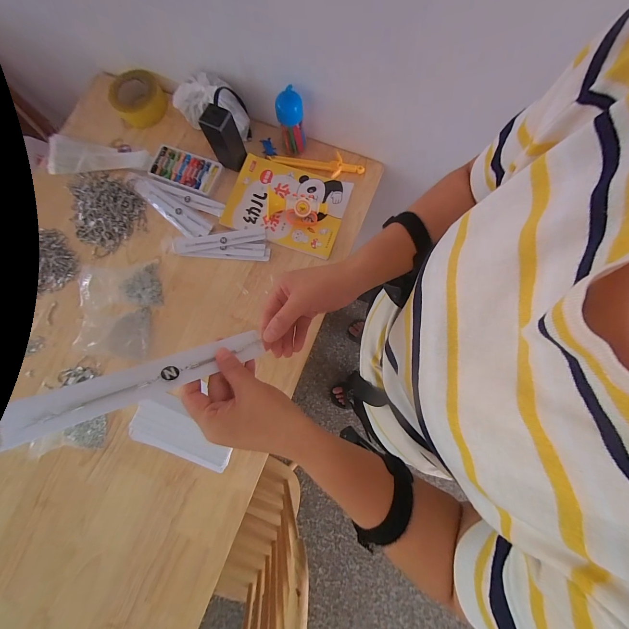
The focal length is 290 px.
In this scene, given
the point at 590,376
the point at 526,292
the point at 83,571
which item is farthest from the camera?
the point at 83,571

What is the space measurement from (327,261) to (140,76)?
63.6 cm

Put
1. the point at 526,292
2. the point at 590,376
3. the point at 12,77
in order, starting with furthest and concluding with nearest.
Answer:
1. the point at 12,77
2. the point at 526,292
3. the point at 590,376

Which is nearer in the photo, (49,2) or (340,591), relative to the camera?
(49,2)

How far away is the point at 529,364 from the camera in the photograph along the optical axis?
0.18 m

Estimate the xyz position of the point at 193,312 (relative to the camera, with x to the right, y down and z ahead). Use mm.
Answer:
(-260, -4, 621)

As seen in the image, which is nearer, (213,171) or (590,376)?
(590,376)

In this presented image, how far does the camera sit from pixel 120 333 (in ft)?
1.96

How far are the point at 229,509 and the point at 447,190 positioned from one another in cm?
64.3

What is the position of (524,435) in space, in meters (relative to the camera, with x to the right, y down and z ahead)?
(0.126, 0.072, 0.172)

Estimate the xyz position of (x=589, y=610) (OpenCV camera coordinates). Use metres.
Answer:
(0.131, 0.141, 0.137)

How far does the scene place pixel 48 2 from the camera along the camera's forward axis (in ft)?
1.88

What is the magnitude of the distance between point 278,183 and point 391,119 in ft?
0.85

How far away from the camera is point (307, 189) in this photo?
25.62 inches

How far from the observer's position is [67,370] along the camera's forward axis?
2.002 feet

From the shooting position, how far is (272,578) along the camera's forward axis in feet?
2.34

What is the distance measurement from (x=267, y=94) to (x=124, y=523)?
92.0 cm

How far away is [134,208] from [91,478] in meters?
0.58

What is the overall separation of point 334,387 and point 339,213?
31.52 inches

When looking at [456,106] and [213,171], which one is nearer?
[456,106]

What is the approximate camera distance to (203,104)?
0.59m

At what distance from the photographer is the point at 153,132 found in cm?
71.9

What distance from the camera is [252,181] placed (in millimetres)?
660
